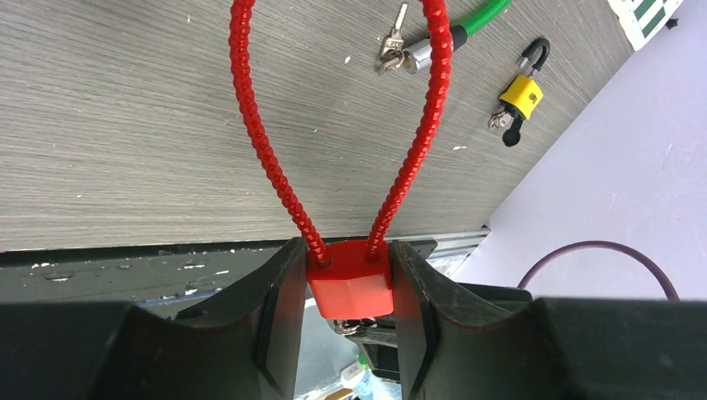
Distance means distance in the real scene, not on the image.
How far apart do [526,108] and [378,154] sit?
0.644ft

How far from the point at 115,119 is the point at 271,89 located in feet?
0.32

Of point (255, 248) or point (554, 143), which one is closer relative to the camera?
point (255, 248)

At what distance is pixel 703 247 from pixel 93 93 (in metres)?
0.76

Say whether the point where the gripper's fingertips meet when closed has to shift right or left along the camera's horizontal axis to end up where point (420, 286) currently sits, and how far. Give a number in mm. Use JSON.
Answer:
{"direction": "right", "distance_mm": 20}

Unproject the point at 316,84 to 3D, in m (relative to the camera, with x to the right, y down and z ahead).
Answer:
(-0.028, -0.087, 0.269)

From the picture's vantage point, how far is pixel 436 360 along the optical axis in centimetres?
6.1

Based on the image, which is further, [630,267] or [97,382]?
[630,267]

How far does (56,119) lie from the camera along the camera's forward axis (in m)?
0.19

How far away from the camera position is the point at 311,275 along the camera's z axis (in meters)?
0.14

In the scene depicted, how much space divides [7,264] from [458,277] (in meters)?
0.75

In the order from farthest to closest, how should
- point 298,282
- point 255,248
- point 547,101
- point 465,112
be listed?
point 547,101 → point 465,112 → point 255,248 → point 298,282

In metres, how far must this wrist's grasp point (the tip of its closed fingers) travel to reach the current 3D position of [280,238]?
0.24

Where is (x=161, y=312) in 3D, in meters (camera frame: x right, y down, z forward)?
(-0.182, 0.105, 0.338)

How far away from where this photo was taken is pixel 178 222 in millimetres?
285

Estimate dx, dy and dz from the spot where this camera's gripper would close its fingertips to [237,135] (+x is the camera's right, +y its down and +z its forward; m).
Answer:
(-0.081, -0.066, 0.111)

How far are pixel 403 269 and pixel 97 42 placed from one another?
18.9 cm

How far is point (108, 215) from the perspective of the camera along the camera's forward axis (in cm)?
24.6

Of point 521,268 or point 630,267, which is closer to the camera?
point 630,267

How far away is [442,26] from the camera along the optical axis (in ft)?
0.32

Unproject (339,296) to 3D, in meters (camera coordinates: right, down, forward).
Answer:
(-0.005, 0.037, 0.140)

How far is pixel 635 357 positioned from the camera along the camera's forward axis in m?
0.03

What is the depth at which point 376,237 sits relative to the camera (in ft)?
0.44

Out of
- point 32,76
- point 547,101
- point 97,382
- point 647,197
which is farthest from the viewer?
point 647,197

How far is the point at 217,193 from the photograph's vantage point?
28.7cm

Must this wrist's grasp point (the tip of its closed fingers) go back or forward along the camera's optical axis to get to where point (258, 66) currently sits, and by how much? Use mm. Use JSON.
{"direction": "forward", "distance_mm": 85}

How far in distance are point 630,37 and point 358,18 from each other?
1.598ft
